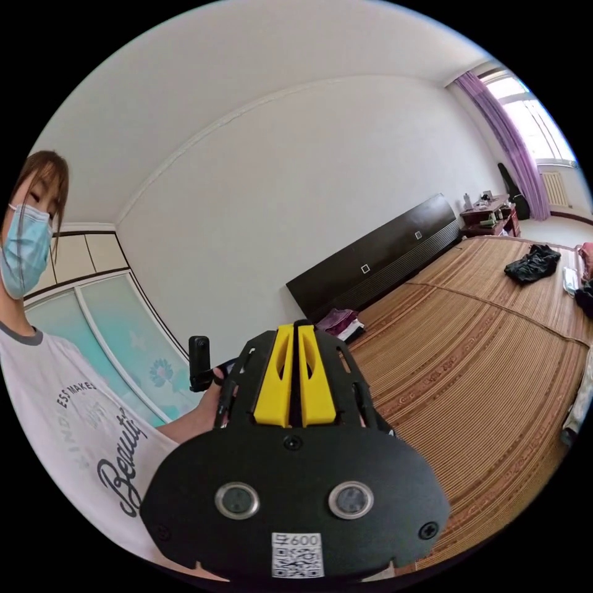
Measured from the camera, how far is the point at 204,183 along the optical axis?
39.46 inches

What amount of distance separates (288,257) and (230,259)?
0.429 metres

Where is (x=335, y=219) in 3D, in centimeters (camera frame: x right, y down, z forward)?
(28.4, -59.0, 110.9)

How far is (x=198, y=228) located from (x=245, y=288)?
59.4 cm

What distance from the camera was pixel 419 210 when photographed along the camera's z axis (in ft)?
3.397

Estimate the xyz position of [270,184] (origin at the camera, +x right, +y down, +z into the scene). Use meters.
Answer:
(-0.168, -0.831, 1.031)

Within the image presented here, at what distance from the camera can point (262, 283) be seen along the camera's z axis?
4.112 feet

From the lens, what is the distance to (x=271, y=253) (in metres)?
1.186

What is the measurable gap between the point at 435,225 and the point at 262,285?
146.6 cm

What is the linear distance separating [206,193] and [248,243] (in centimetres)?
52.4

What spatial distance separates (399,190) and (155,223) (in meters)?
1.982

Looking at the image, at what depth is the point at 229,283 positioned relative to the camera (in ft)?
4.115

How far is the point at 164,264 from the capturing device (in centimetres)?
119.9

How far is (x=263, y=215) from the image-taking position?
1.103 m

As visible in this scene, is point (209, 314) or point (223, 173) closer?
point (223, 173)

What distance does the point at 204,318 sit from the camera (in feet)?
4.422

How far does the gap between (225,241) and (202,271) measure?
296 mm

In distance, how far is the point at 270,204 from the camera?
3.536ft

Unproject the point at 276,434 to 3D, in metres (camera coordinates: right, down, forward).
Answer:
(-0.006, 0.041, 0.046)

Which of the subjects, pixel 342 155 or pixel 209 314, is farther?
pixel 209 314
